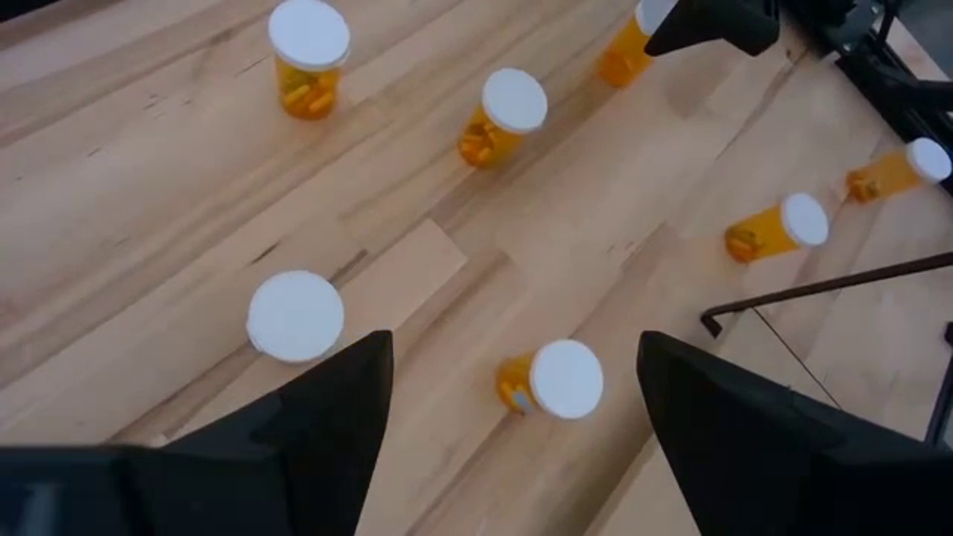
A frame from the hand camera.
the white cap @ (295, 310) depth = 23.7 cm
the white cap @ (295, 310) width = 4.4 cm
